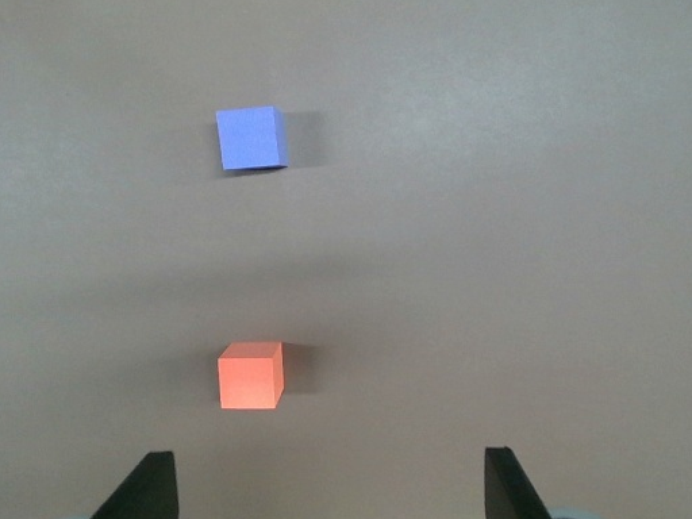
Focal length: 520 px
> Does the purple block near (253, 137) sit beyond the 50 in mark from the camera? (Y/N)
N
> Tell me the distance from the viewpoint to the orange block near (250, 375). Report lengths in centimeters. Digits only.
58.5
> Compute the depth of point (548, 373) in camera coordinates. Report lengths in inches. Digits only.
24.5
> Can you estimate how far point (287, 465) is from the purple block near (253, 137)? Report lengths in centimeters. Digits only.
40.8
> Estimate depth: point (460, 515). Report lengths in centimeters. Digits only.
66.2
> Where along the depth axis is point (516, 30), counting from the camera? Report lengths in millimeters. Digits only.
560
